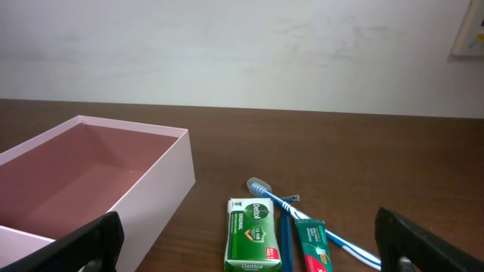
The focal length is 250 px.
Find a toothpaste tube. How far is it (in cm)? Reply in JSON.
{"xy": [310, 227], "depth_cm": 28.0}
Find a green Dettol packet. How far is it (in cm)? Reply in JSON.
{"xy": [252, 255], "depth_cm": 23.6}
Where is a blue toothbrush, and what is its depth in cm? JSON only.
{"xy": [259, 188], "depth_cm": 33.4}
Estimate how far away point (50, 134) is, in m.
0.341
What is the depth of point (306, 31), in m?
0.532
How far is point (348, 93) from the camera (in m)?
0.583
